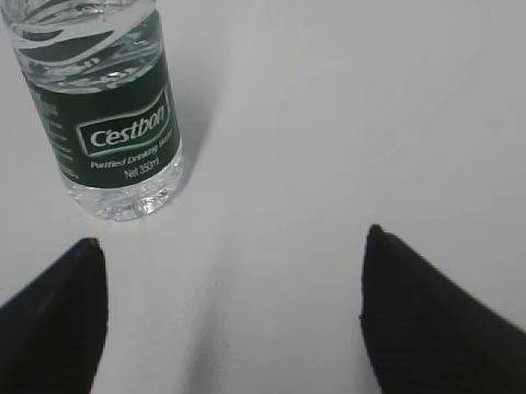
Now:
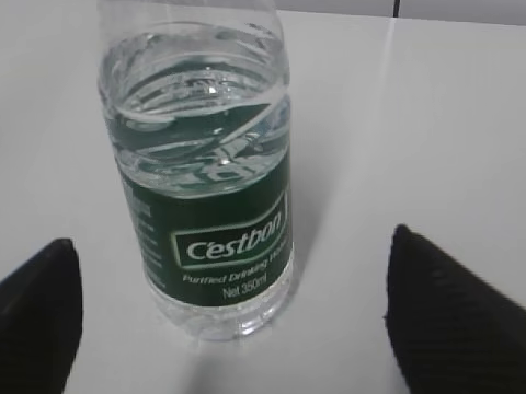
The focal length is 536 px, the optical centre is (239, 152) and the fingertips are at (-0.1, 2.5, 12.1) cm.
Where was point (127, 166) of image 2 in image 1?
[33, 75]
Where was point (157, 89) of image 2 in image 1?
[51, 13]
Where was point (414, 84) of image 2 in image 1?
[286, 18]
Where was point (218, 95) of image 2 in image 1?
[101, 13]
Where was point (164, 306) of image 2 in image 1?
[80, 197]
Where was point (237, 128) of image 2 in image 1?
[117, 36]
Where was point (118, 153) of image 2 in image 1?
[25, 66]
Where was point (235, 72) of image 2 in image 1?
out of view
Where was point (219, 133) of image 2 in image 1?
[103, 40]
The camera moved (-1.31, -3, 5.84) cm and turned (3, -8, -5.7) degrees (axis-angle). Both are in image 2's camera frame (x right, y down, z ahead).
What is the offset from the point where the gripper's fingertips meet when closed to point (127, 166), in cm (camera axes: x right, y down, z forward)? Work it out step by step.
Match in image 1: (33, 75)
Lens distortion: small
Without the rotation = (33, 75) rotated by (-3, 8, 5.7) degrees = (123, 91)
Disparity in y = 91 - 166 = -75 px
Pixels from centre = 91 - 152 = -61 px
Depth = (focal length * move down - pixels from centre * move ahead) / disparity = (536 * (-3) - (-61) * 5.84) / (-75) = (-1608 - (-356.24)) / (-75) = -1251.76 / (-75) = 16.7 cm
Right of the camera = (x - centre x) * depth / focal length = (127 - 239) * 16.7 / 536 = -3.5 cm
Down from the camera = (y - centre y) * depth / focal length = (166 - 152) * 16.7 / 536 = 0.4 cm
Offset = (right, down, depth) - fingertips = (-3.5, 0.4, 16.7) - (-0.1, 2.5, 12.1) = (-3.4, -2.1, 4.6) cm
Would the fingertips close on that exact spot? no
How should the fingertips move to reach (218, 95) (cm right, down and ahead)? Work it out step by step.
Match in image 1: (101, 13)
Lens distortion: small
Without the rotation = (101, 13) rotated by (-3, 8, 5.7) degrees = (192, 37)
Disparity in y = 37 - 95 = -58 px
Pixels from centre = 37 - 152 = -115 px
Depth = (focal length * move down - pixels from centre * move ahead) / disparity = (536 * (-3) - (-115) * 5.84) / (-58) = (-1608 - (-671.6)) / (-58) = -936.4 / (-58) = 16.1 cm
Right of the camera = (x - centre x) * depth / focal length = (218 - 239) * 16.1 / 536 = -0.6 cm
Down from the camera = (y - centre y) * depth / focal length = (95 - 152) * 16.1 / 536 = -1.7 cm
Offset = (right, down, depth) - fingertips = (-0.6, -1.7, 16.1) - (-0.1, 2.5, 12.1) = (-0.5, -4.2, 4.0) cm
Would the fingertips close on that exact spot? no
